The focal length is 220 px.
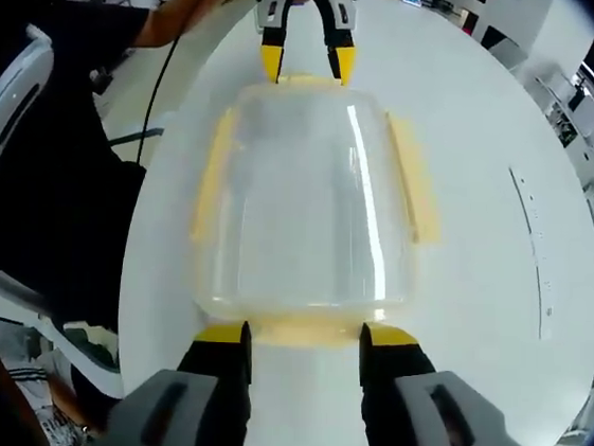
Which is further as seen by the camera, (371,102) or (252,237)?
(371,102)

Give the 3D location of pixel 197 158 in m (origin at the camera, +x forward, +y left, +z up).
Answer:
(0.254, 0.126, 0.082)

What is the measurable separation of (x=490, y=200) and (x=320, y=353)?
0.983 feet

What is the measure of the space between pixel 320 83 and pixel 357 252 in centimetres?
17.9

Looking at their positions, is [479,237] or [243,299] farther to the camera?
[479,237]

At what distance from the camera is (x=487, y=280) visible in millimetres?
188

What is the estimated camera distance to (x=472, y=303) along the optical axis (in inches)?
7.10

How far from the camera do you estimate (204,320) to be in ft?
0.61

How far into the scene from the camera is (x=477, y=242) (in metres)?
0.21

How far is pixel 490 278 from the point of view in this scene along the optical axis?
0.19 m

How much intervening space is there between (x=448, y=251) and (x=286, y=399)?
0.23 meters

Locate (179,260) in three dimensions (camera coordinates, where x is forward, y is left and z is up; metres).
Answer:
(0.207, 0.122, -0.038)

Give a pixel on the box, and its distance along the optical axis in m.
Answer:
(304, 201), 0.223 m

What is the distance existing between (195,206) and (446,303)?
0.29 meters

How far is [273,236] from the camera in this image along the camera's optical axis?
209mm

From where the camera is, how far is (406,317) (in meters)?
0.18

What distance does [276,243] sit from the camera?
20.7 cm

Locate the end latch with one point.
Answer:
(304,329)

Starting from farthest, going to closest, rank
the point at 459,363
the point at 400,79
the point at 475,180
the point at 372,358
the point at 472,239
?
the point at 400,79, the point at 475,180, the point at 472,239, the point at 459,363, the point at 372,358
